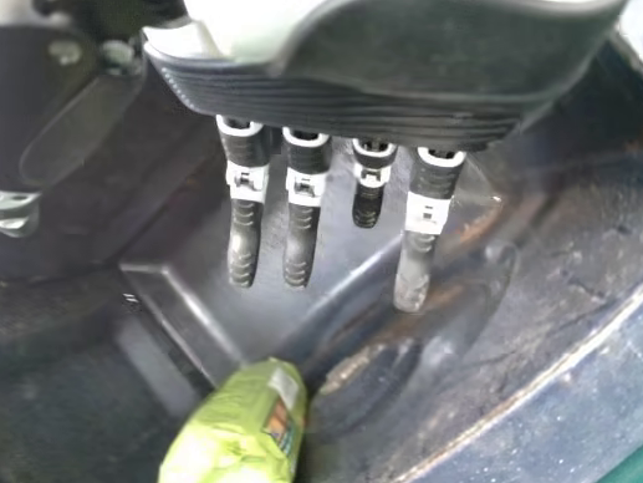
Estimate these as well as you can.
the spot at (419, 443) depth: 4.6 inches
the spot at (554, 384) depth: 3.8 inches
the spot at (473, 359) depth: 5.6 inches
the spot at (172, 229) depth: 16.0 inches
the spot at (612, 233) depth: 5.2 inches
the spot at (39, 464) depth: 8.6 inches
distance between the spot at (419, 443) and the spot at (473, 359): 1.5 inches
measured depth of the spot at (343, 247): 16.2 inches
